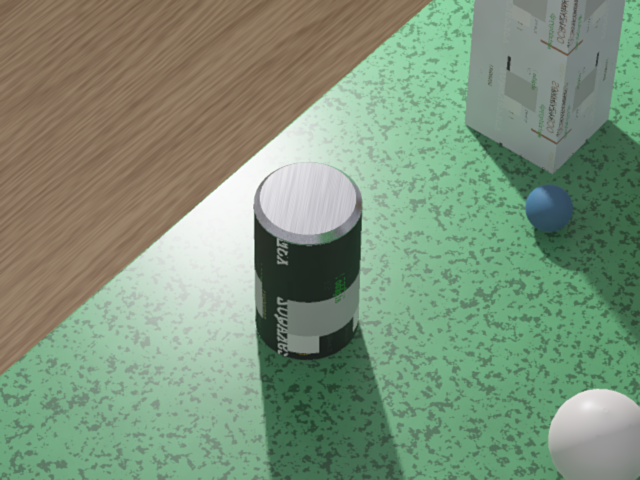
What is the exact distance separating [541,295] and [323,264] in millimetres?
181

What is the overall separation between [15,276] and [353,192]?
1.236m

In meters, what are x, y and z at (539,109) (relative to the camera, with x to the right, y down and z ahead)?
(0.145, -0.086, 1.645)

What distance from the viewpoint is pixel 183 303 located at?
1.605 meters

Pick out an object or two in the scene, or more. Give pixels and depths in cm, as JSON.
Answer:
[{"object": "can", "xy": [307, 260], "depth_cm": 149.5}]

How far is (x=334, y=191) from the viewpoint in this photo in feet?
4.939

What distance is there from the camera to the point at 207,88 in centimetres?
287.2

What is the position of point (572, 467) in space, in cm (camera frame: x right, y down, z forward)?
(15.0, 13.5, 147.9)

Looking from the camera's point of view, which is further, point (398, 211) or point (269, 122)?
point (269, 122)

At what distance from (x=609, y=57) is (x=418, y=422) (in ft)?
0.951

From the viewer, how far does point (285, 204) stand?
4.916ft

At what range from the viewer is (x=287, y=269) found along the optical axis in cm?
150.5

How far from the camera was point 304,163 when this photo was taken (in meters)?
1.520

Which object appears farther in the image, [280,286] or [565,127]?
[565,127]

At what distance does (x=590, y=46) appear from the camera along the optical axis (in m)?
1.617

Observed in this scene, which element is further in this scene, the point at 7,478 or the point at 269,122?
the point at 269,122

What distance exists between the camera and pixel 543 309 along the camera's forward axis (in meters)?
1.604

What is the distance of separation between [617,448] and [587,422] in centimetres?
2.3
